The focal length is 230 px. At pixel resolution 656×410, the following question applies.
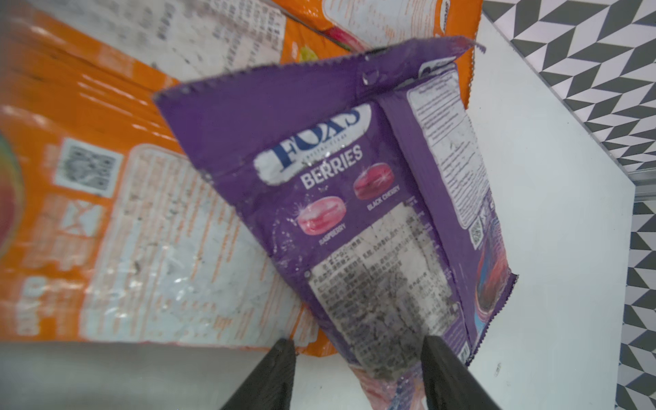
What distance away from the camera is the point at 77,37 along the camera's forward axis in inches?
2.42

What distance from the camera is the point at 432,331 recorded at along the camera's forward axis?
97 mm

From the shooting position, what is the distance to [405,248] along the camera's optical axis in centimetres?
9.0

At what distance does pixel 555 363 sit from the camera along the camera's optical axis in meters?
0.22

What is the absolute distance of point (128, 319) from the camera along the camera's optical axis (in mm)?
69

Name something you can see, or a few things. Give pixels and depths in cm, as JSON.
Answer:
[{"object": "purple packet", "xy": [355, 219], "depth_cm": 8.0}]

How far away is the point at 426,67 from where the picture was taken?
0.331ft

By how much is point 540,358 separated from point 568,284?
8.4cm

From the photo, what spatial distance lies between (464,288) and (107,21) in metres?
0.16

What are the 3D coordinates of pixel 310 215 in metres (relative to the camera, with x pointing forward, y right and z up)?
(0.074, -0.009, -0.001)

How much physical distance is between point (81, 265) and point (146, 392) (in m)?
0.06

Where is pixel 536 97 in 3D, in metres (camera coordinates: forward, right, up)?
(0.241, 0.209, 0.112)

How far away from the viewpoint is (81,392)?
3.15 inches

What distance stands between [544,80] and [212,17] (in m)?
0.32

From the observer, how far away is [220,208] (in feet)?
0.24

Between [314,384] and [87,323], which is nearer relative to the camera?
[87,323]

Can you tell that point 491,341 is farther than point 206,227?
Yes

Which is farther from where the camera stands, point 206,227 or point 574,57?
point 574,57
